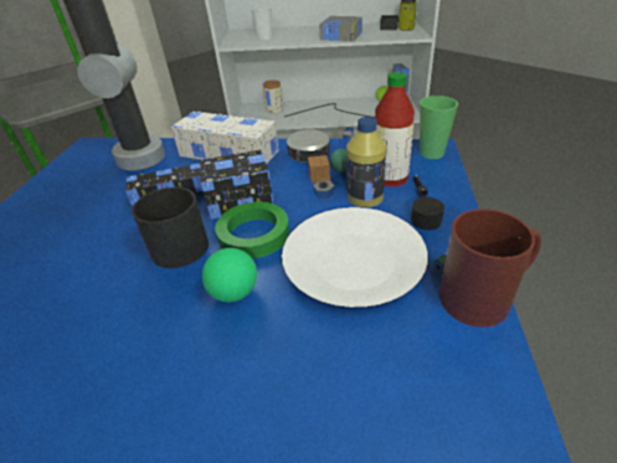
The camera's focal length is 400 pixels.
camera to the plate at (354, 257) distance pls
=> 57.8 cm
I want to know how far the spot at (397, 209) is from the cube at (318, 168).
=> 16.3 cm
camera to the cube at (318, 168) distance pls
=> 72.7 cm
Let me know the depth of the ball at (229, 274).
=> 49.3 cm
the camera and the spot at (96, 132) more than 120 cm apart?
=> Yes
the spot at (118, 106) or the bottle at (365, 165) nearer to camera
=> The bottle at (365, 165)
